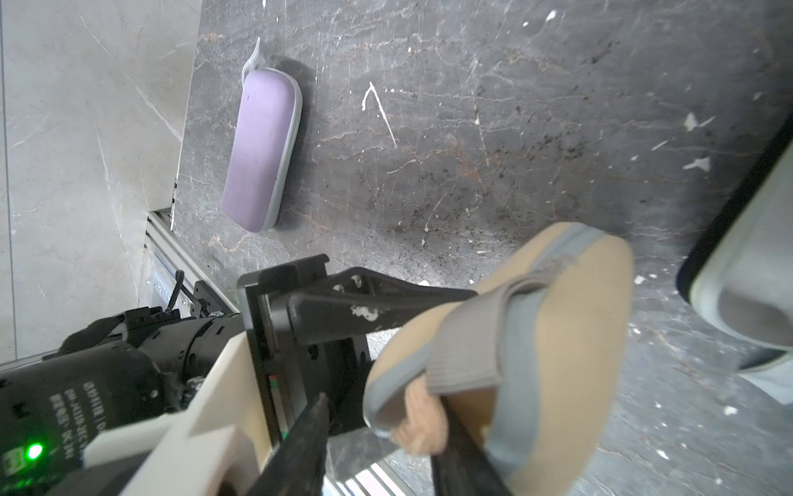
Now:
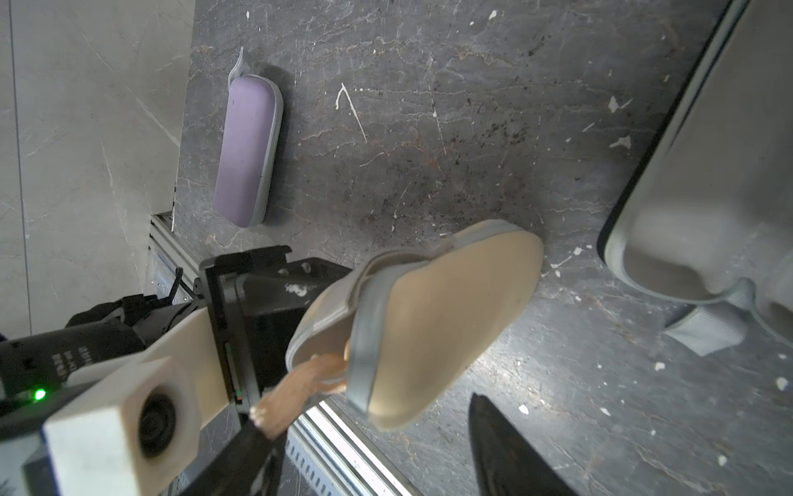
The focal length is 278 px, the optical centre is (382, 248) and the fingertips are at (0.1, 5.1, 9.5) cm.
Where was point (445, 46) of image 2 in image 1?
[493, 48]
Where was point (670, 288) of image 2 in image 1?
[757, 331]
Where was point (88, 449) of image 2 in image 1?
out of view
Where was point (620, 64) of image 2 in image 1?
[701, 78]
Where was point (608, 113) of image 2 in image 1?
[684, 131]
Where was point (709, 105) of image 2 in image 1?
out of view
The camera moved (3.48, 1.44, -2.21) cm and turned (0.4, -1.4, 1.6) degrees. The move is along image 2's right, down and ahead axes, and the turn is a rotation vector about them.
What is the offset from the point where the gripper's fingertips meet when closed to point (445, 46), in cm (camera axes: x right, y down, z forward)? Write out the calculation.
Same point in image 1: (493, 48)
Lens distortion: small
With the camera's turn undone = (493, 48) rotated by (-0.4, 1.4, -1.6) degrees = (495, 46)
Disparity in x = 495 − 445 = 50 px
Pixels from centre = 495 − 382 = 113 px
Depth = (focal length × move right − pixels from centre × move ahead) / disparity = (278 × 3.48 − 113 × (-2.21)) / 50 = (967.44 − (-249.73)) / 50 = 1217.17 / 50 = 24.3 cm
Right of the camera ≈ 5.6 cm
Down from the camera ≈ -16.5 cm
From the fingertips = (right, down, depth) − fingertips = (5.6, -16.5, 24.3) − (0.1, 5.1, 9.5) = (5.5, -21.6, 14.8) cm
Would the fingertips close on that exact spot? no
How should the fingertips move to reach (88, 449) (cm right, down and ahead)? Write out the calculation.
Same point in image 1: out of view, so can't triangulate
Depth by eye ≈ 7.9 cm
Right of the camera ≈ -8.4 cm
Down from the camera ≈ 5.4 cm
From the fingertips = (right, down, depth) − fingertips = (-8.4, 5.4, 7.9) − (0.1, 5.1, 9.5) = (-8.5, 0.3, -1.6) cm
Would the fingertips close on that exact spot? no
